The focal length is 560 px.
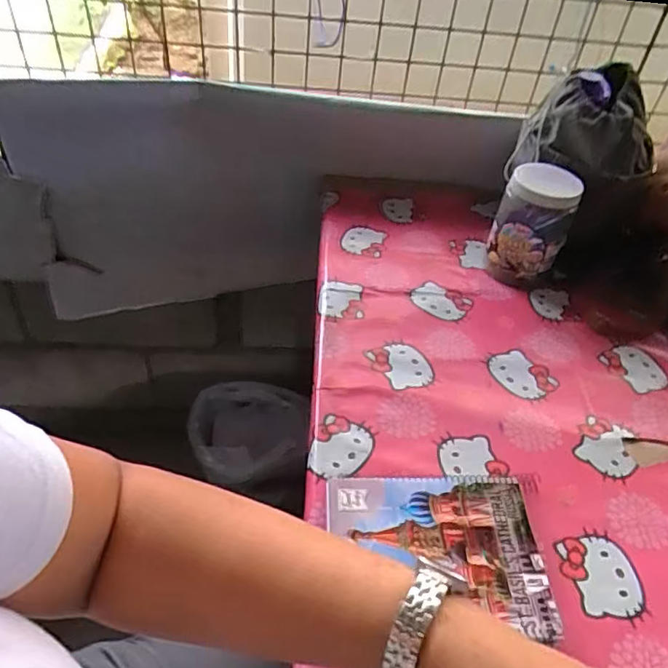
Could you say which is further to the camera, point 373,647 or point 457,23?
point 457,23

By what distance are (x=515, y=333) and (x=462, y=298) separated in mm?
92

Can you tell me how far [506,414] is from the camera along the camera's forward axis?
26.49 inches

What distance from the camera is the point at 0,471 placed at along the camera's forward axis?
241mm

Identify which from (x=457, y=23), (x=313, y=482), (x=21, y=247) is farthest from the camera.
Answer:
(x=21, y=247)

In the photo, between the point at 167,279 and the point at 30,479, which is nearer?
the point at 30,479

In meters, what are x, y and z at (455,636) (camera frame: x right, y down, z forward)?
(0.054, 0.134, 0.249)

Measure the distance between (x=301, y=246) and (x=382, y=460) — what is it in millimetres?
591

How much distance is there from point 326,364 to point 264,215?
47.4cm

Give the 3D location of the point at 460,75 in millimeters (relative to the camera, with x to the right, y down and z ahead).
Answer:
(218, -446, 965)

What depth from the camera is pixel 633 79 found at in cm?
86.6

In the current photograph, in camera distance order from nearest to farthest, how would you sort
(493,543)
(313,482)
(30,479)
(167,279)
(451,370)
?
(30,479) < (493,543) < (313,482) < (451,370) < (167,279)

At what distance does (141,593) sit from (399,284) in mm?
595

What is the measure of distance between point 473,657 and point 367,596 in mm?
52

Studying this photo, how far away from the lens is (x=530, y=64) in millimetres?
936

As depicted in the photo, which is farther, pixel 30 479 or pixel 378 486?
pixel 378 486

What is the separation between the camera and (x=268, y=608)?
276 mm

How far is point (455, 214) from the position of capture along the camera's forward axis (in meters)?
0.990

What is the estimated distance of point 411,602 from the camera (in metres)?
0.260

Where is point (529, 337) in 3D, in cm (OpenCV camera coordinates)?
(27.0, 0.5, 77.4)

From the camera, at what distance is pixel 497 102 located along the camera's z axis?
96.1cm

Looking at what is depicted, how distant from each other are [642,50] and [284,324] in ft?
2.654

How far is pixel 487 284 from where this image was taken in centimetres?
84.0
